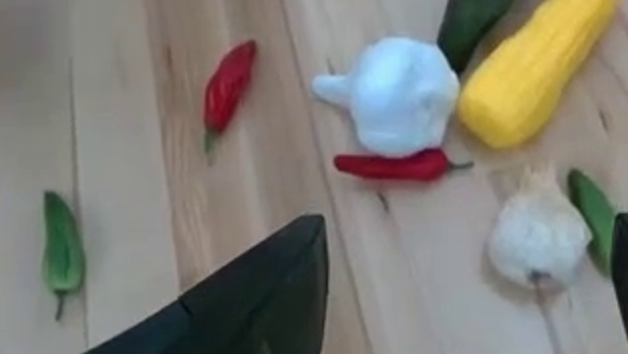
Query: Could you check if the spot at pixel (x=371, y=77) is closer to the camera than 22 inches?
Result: yes
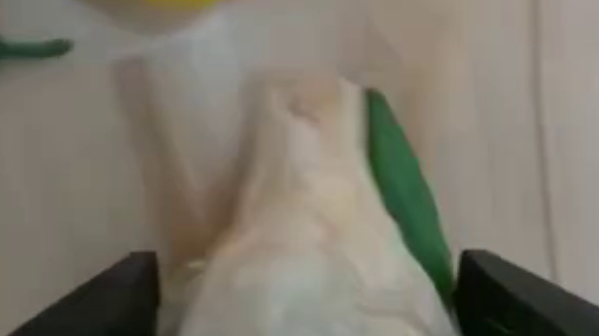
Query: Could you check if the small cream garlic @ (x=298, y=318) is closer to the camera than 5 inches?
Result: yes
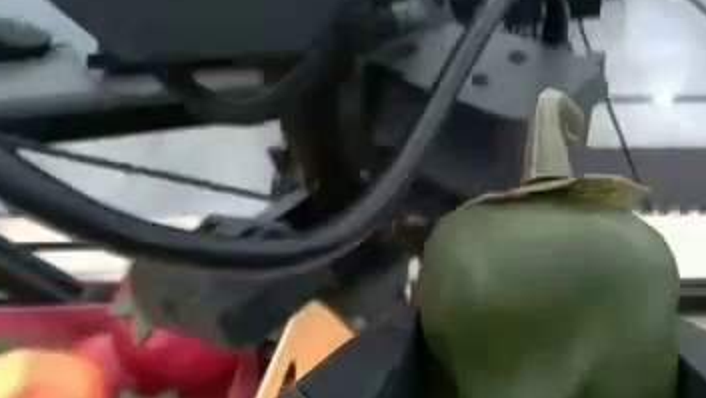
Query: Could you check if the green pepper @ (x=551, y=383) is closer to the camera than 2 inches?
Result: no
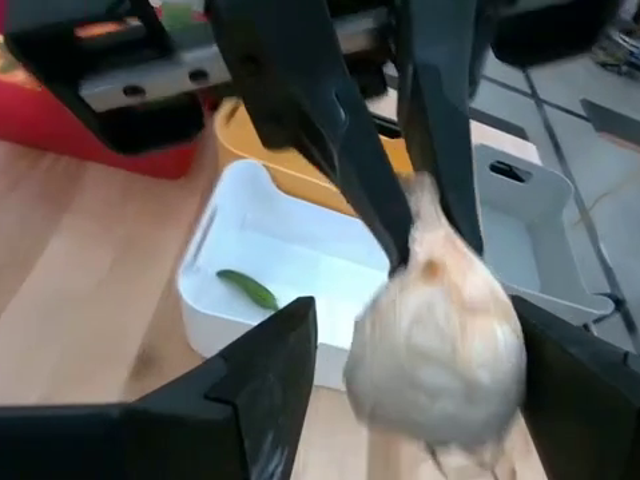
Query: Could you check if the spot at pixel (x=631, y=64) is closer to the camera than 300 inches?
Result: yes
